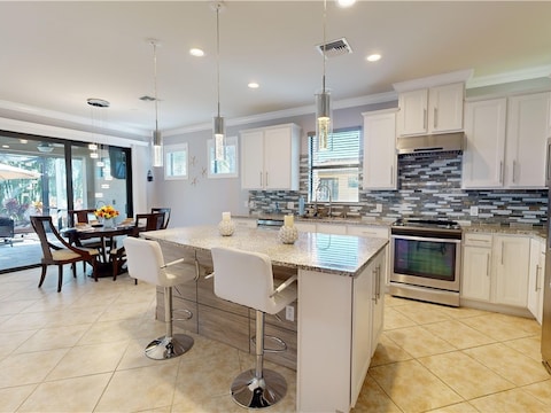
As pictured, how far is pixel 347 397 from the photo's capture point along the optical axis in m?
1.57

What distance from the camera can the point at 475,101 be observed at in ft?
10.4

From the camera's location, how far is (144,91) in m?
3.90

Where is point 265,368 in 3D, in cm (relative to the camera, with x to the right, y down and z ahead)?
(-7, 121, 215)

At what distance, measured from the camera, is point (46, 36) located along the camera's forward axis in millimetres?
2530

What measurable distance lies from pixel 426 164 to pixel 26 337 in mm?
4623

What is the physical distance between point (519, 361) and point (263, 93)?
3.85 metres

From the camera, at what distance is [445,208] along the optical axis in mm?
3603

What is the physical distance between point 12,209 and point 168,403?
184 inches

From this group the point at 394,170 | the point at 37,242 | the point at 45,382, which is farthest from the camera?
the point at 37,242

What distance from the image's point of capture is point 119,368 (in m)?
2.17

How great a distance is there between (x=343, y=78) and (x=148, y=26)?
6.89 feet

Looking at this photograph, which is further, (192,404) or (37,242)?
(37,242)

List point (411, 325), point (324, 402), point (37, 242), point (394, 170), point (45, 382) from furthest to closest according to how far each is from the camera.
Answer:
1. point (37, 242)
2. point (394, 170)
3. point (411, 325)
4. point (45, 382)
5. point (324, 402)

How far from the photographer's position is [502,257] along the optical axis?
2.93 m

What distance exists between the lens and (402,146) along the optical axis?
11.5 ft

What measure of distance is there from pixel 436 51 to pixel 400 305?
105 inches

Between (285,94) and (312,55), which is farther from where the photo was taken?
(285,94)

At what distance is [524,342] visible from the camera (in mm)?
2429

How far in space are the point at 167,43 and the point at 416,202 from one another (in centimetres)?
339

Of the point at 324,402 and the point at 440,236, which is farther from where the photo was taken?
the point at 440,236

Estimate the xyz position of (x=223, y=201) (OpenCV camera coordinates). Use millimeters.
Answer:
(-1004, -99, 5651)

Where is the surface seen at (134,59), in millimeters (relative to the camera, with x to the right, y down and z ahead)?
(-1408, -1484, 2949)
